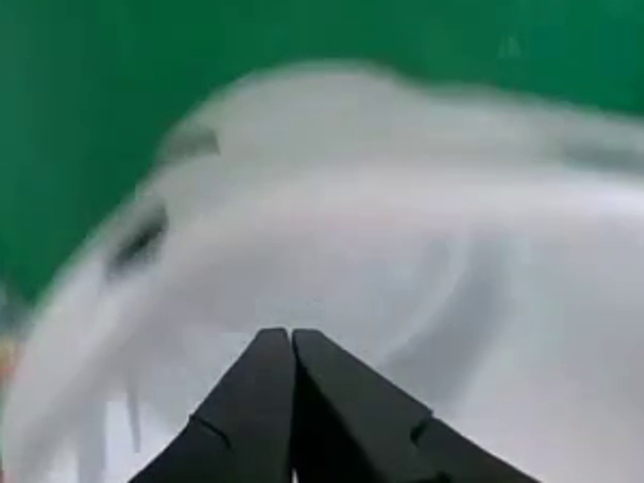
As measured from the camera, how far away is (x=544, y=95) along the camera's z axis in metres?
0.206

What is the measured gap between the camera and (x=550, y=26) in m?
0.197

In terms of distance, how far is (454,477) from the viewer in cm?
6.4

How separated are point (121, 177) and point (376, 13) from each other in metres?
0.081

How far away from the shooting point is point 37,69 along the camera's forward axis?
0.561 ft

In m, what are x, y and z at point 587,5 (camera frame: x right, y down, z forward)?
(0.070, -0.063, 0.197)

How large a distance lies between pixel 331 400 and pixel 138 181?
12.8cm

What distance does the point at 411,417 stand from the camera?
0.252 feet

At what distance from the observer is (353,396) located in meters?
0.081

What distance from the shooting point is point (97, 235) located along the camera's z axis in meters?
0.196

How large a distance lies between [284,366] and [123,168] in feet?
0.383

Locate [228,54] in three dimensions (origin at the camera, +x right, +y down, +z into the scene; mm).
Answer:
(-25, -49, 180)

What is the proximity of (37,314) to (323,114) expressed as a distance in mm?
105

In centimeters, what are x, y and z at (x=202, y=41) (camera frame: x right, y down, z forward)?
(-3.1, -5.2, 17.7)

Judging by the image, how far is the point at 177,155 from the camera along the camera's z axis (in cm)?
18.6

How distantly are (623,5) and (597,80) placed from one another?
0.81 inches

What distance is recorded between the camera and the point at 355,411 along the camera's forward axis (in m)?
0.077

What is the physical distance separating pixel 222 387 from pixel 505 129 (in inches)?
5.67
